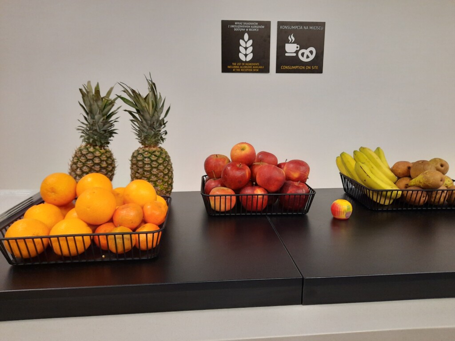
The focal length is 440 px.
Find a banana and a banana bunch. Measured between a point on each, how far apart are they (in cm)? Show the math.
Banana: pixel (373, 168), depth ≈ 121.1 cm
Banana bunch: pixel (371, 173), depth ≈ 116.6 cm
Difference across the image ≈ 2.5 cm
Depth difference = 121.1 - 116.6 = 4.5 cm
Total distance = √(difference across the image² + depth difference²) = √(2.5² + 4.5²) = 5.1 cm
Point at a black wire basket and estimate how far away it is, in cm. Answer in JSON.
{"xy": [257, 203], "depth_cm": 108.9}
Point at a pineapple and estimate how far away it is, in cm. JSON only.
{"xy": [149, 137], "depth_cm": 130.5}
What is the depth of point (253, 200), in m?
1.090
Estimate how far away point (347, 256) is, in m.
0.893
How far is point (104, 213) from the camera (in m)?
0.885
